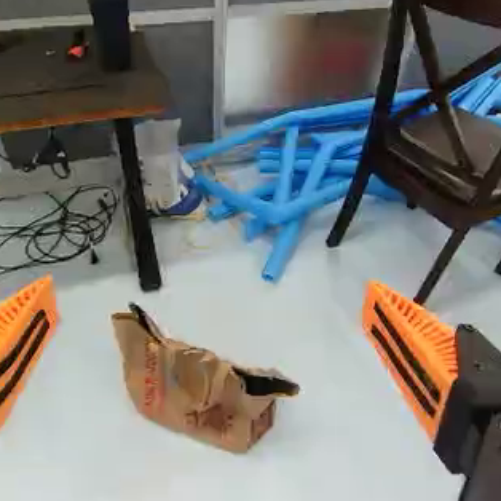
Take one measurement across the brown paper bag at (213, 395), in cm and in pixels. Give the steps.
Actual size ~ 37.2 cm
Opposite edges: (121, 353), (272, 423)
Size in the image = sqrt((272 - 121)**2 + (423 - 353)**2) = 166 px
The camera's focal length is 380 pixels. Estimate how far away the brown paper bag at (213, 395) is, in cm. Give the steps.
Distance from the camera = focal length * actual size / size in the image = 380 * 37.2 / 166 = 85.2 cm
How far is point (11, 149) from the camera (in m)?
1.456
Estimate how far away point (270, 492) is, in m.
0.824
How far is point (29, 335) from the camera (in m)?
0.150
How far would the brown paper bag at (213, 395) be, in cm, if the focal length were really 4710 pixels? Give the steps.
Distance from the camera = focal length * actual size / size in the image = 4710 * 37.2 / 166 = 1055.5 cm
